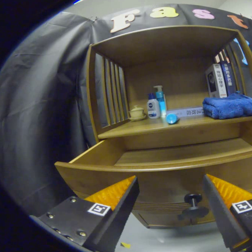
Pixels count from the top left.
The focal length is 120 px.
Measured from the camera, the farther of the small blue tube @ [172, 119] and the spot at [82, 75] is the spot at [82, 75].
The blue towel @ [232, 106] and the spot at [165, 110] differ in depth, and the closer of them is the blue towel @ [232, 106].
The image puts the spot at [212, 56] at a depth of 18in.
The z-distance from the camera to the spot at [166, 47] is 17in.
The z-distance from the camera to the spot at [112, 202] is 4in.
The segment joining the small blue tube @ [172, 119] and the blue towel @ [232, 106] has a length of 7in.
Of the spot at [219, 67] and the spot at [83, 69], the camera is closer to the spot at [219, 67].
